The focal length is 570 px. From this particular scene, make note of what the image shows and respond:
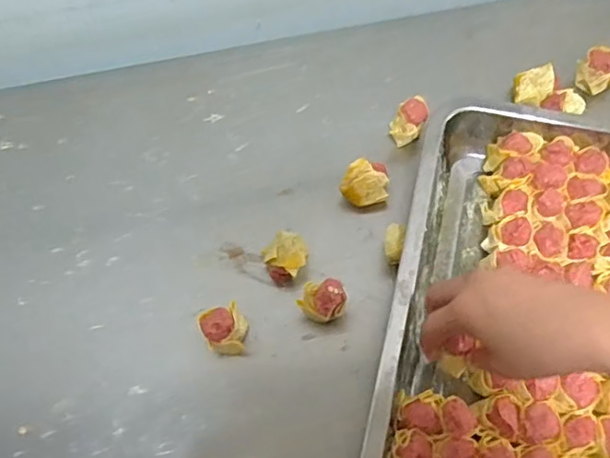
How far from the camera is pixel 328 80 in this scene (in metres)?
0.580

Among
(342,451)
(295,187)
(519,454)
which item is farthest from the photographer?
(295,187)

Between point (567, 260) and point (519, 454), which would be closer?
point (519, 454)

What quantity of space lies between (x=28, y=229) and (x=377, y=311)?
335 millimetres

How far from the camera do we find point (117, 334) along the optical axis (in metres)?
0.484

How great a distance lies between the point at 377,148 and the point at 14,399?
0.386 metres

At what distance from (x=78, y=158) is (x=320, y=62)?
26.5 centimetres

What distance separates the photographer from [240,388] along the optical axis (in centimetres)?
46.7

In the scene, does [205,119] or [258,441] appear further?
[205,119]

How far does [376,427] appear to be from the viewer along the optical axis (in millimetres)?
404

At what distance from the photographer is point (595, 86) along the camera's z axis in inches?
21.31

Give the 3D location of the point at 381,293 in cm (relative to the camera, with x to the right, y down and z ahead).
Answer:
(6.6, 5.6, 49.3)

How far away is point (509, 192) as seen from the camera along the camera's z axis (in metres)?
0.480

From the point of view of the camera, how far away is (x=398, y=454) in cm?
40.3

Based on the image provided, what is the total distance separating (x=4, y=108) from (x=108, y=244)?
0.205 meters

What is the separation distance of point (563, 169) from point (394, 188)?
14.5 cm

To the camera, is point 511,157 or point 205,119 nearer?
point 511,157

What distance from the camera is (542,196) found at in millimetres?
472

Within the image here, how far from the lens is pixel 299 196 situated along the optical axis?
1.745ft

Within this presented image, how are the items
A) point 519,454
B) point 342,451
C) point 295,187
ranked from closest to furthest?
point 519,454, point 342,451, point 295,187

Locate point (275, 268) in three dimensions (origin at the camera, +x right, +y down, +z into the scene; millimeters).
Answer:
(-25, 34, 482)

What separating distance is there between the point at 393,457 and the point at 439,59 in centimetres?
38.6

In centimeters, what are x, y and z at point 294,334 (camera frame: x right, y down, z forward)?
(-0.9, 9.0, 47.9)
